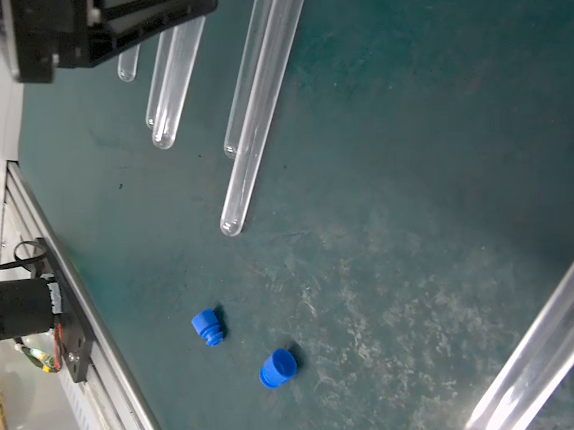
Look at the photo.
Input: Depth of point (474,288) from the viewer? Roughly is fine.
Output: 154 mm
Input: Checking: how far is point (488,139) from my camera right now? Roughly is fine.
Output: 155 mm
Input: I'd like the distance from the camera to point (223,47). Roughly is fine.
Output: 256 mm
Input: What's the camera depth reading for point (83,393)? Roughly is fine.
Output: 394 mm
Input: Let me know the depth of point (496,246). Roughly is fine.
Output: 151 mm
